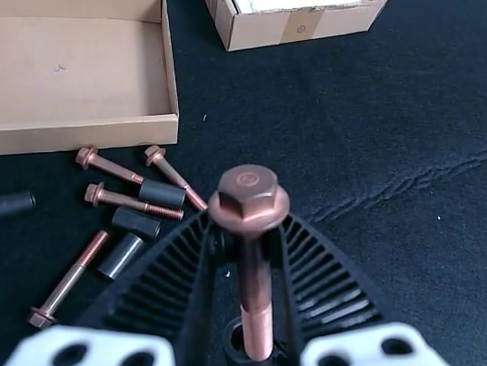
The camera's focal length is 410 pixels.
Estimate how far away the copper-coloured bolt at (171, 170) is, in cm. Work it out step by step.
Physical span: about 5.6 cm
Opposite edges: (147, 149), (199, 195)
Span in the image = sqrt((199 - 147)^2 + (195 - 149)^2) = 69 px
Depth = focal length * physical span / span in the image = 410 * 5.6 / 69 = 33.3 cm
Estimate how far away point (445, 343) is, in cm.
34.0
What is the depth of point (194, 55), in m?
0.41
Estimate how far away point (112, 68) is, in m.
0.36
